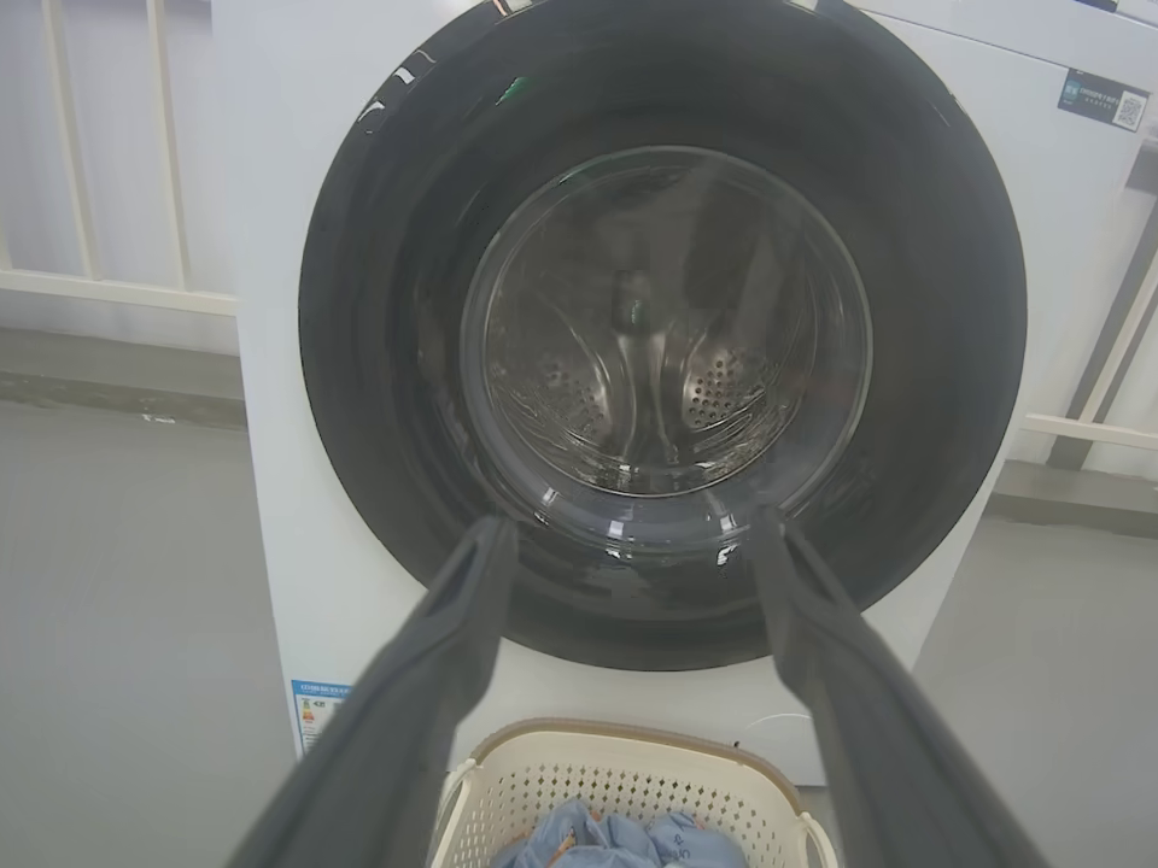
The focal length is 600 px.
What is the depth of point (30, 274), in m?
1.097
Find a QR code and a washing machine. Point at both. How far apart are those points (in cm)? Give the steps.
QR code: pixel (1129, 106), depth ≈ 37.5 cm
Washing machine: pixel (664, 242), depth ≈ 41.7 cm
Difference across the image ≈ 31.5 cm
Depth difference = 41.7 − 37.5 = 4.2 cm
Straight-line distance = √(difference across the image² + depth difference²) = √(31.5² + 4.2²) = 31.8 cm
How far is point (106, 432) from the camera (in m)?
1.114
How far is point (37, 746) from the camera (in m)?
0.557
